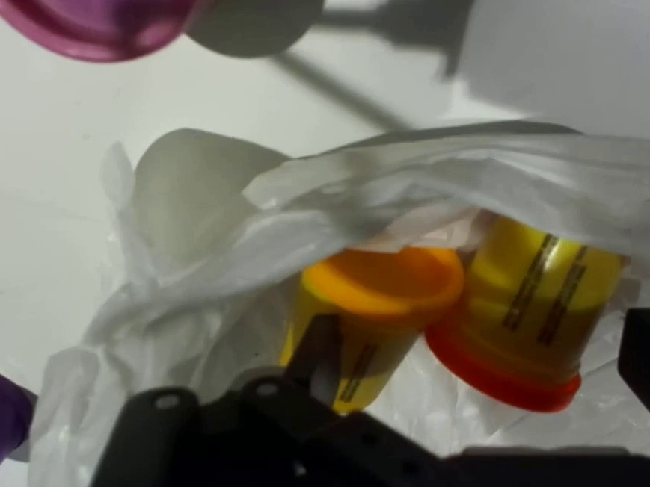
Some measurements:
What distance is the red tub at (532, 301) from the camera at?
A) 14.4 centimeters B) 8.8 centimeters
A
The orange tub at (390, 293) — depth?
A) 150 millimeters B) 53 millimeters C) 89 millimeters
A
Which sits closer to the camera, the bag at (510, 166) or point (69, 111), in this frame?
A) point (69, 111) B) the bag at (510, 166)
B
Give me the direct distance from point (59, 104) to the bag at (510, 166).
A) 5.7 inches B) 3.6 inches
A
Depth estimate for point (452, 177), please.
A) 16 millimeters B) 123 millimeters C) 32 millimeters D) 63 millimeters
B
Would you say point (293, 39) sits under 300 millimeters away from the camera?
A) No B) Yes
B
